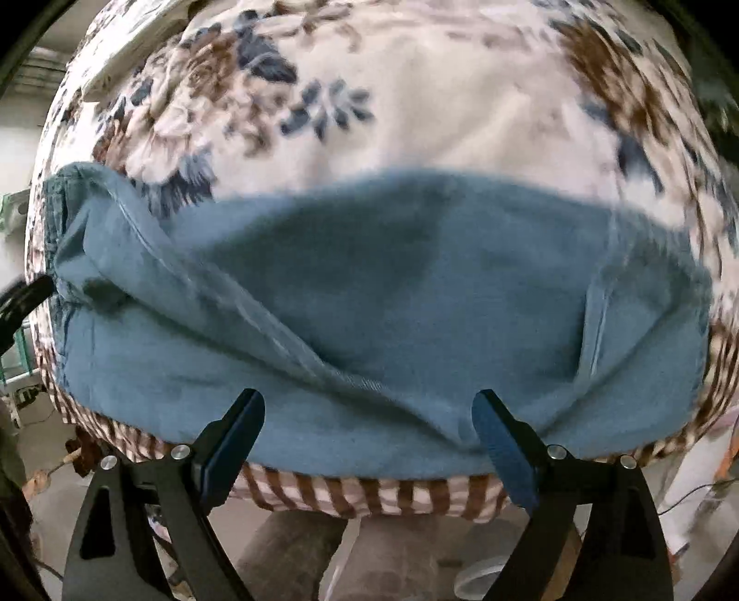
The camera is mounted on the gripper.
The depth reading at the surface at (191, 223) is 181 mm.
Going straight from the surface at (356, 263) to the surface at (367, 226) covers 24 mm.
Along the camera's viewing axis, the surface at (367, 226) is 159 mm out.
